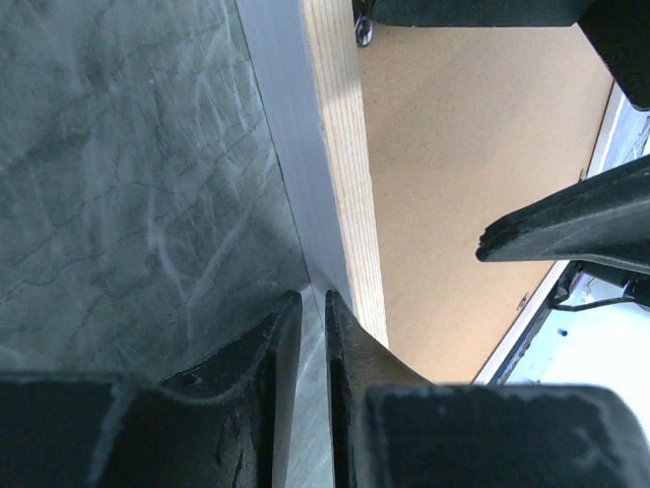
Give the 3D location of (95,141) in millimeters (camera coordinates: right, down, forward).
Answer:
(-44, -20, 85)

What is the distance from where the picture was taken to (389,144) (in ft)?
0.508

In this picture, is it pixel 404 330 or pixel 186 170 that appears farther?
pixel 404 330

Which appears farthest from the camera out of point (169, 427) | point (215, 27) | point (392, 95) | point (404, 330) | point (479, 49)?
point (404, 330)

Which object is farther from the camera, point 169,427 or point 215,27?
point 215,27

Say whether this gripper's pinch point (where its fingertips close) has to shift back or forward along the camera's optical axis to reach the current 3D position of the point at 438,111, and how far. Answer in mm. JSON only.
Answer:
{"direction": "forward", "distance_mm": 22}

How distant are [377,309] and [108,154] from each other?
104mm

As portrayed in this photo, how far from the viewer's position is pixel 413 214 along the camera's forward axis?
19.0 cm

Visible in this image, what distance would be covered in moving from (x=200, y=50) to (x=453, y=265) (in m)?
0.191

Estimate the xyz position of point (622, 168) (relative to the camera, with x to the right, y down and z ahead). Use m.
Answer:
(0.050, -0.013, 0.073)

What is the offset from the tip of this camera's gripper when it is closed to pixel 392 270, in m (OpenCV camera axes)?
(0.035, -0.006, 0.047)

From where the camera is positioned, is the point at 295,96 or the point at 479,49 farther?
the point at 479,49

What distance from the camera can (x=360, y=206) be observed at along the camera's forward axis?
4.89 inches

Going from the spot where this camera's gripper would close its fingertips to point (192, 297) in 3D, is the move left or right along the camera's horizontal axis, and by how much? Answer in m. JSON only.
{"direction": "left", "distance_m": 0.031}

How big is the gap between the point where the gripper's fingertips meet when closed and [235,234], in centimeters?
4.1

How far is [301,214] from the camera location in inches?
5.19

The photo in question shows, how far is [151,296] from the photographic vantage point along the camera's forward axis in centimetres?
10.8

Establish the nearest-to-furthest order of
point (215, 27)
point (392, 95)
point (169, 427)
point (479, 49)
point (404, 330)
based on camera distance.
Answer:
point (169, 427)
point (215, 27)
point (392, 95)
point (479, 49)
point (404, 330)

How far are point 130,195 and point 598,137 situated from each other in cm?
40.1

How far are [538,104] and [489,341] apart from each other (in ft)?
0.679

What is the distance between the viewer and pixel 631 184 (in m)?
0.071

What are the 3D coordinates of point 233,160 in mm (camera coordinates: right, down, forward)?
(-23, -21, 111)

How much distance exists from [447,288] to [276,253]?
0.148 m

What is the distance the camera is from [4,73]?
0.070 m

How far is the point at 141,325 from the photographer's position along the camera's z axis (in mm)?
109

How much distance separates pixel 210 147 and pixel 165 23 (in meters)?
0.028

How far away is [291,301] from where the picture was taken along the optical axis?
0.132 m
